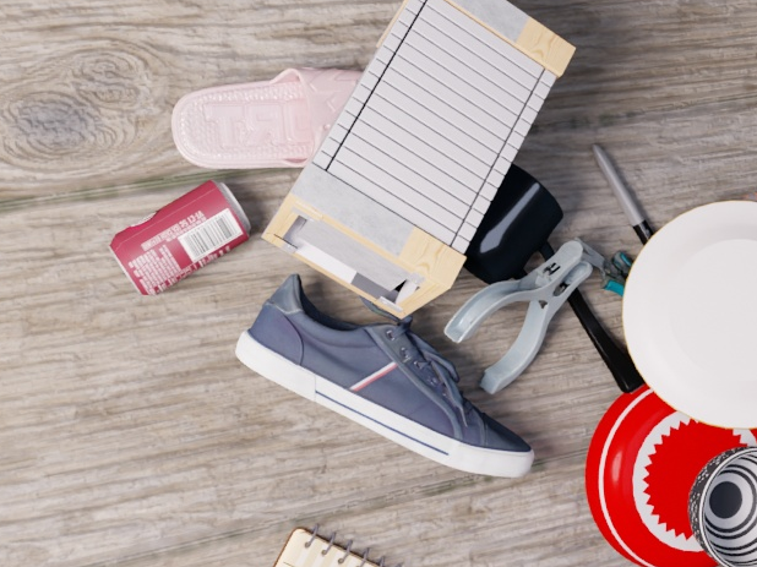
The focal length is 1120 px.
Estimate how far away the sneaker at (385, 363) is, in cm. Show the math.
Opposite edges: (255, 318), (533, 453)
Real size across the view ≈ 28.7 cm
Size in the image = √((533 − 255)² + (453 − 318)²) = 309 px
Distance from the camera = focal length × real size / size in the image = 1120 × 28.7 / 309 = 104.0 cm
